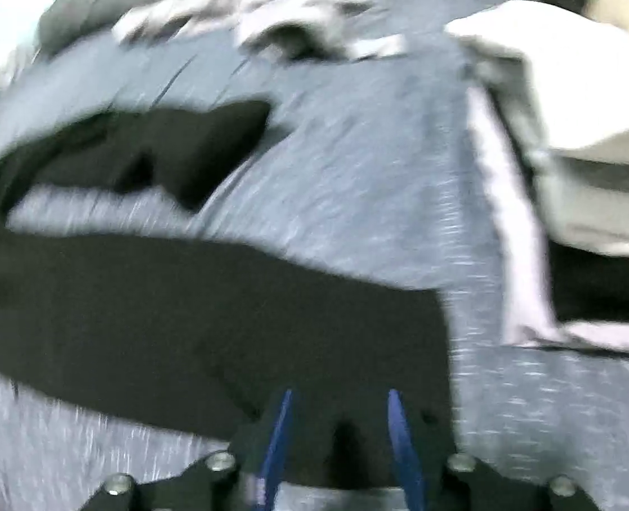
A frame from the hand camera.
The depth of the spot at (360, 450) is 15.6 centimetres.
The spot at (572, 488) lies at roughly 4.9 centimetres from the camera.
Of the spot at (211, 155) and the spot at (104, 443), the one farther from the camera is the spot at (211, 155).
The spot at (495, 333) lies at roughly 18.6 centimetres from the camera.
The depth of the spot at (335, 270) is 23.0 centimetres.
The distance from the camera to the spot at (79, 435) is 17.8 centimetres.
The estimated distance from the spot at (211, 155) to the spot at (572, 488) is 32.0 centimetres.
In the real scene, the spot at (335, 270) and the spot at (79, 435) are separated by 21.9 centimetres, point to point.
